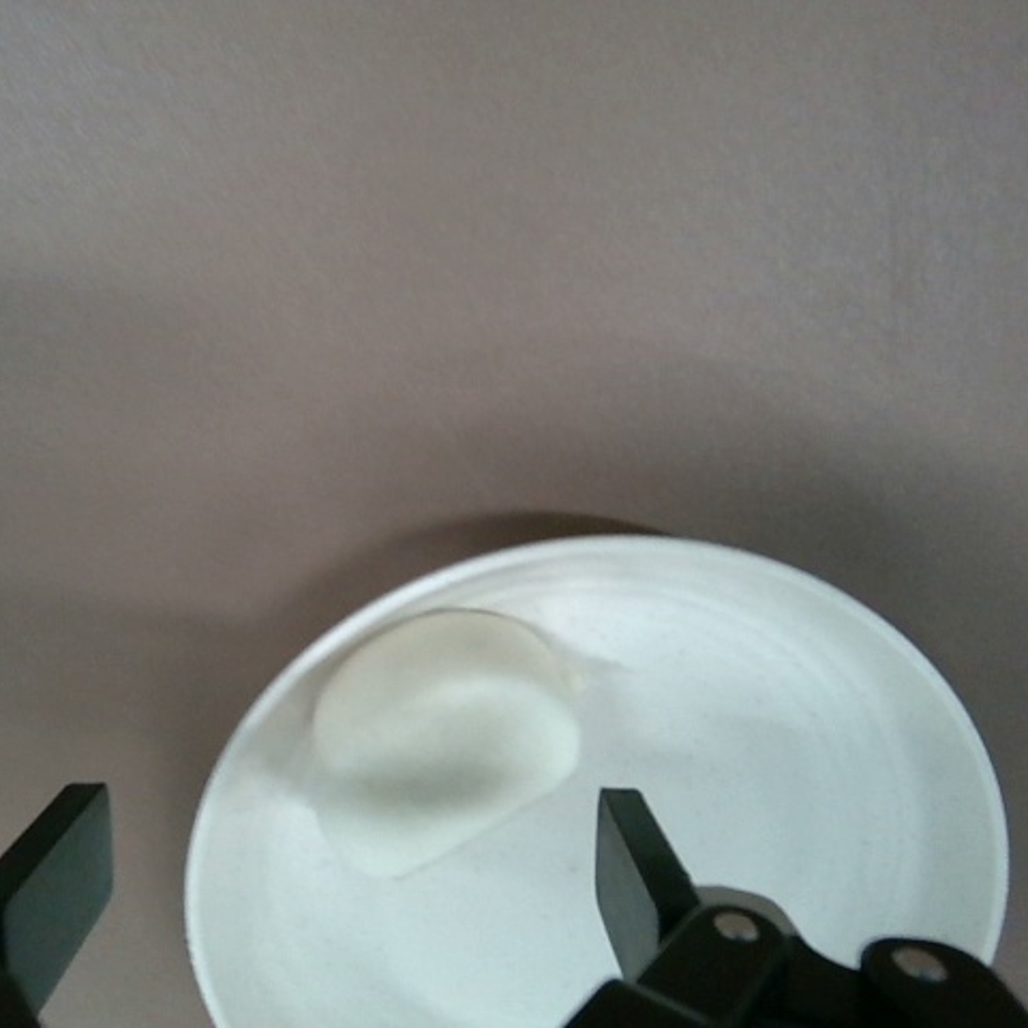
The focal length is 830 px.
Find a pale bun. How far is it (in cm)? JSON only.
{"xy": [446, 739], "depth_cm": 19.8}
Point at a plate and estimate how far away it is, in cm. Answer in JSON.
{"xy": [784, 707], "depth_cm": 20.7}
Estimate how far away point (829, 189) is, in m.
0.180
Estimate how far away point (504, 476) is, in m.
0.198
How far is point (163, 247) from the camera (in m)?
0.185
